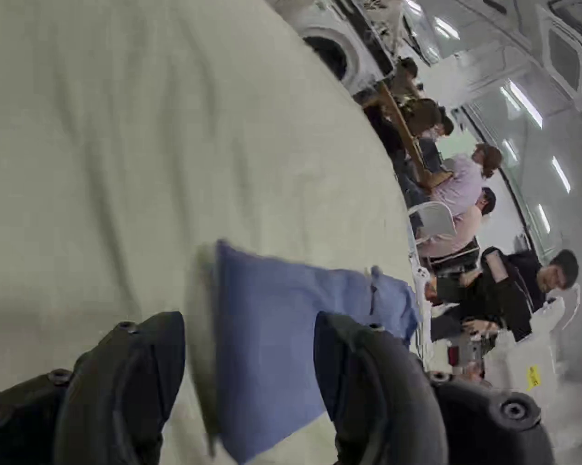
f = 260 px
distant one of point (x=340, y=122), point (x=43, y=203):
point (x=340, y=122)
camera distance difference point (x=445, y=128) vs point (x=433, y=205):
1.107m
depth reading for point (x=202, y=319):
0.153m
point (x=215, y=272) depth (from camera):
0.171m
